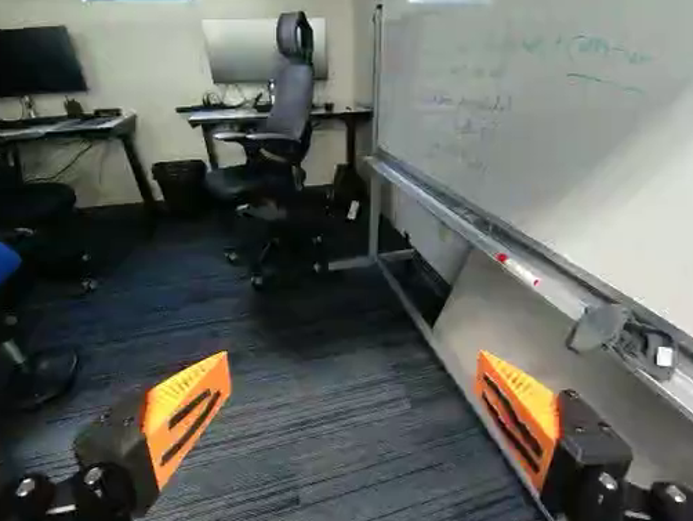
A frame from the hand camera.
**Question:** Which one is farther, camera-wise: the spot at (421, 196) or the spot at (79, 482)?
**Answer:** The spot at (421, 196)

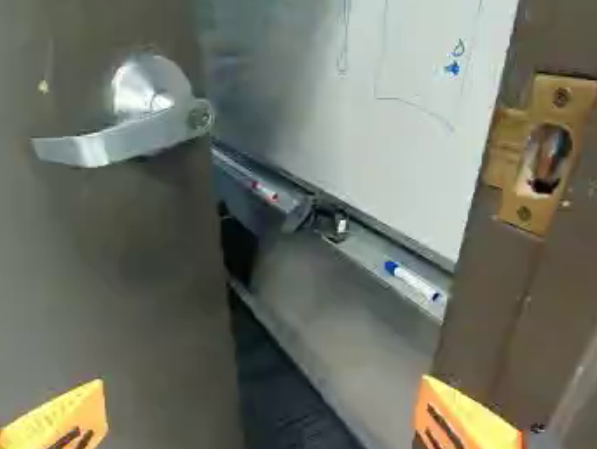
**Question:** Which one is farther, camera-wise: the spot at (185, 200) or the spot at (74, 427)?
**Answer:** The spot at (185, 200)

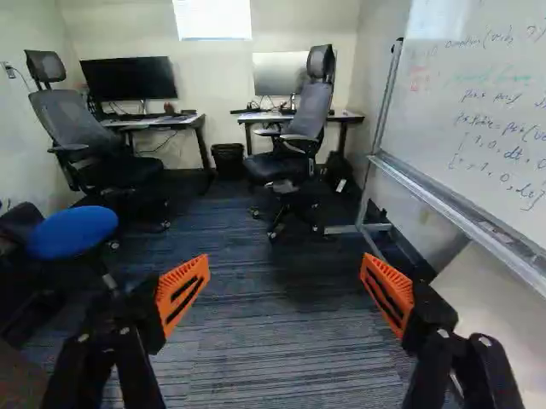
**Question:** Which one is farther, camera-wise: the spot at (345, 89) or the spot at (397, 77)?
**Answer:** The spot at (345, 89)

